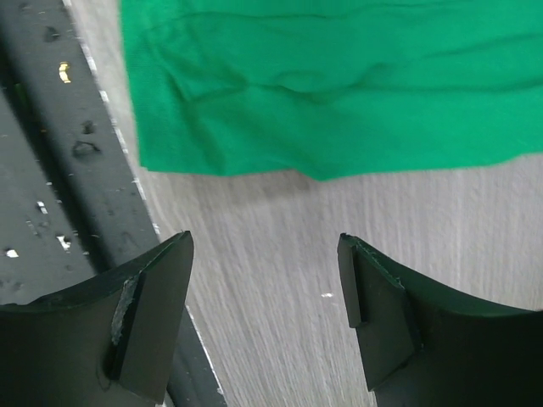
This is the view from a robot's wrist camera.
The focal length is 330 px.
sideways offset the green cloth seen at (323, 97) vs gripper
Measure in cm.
Right by 2.9 cm
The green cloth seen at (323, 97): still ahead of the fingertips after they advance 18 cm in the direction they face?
No
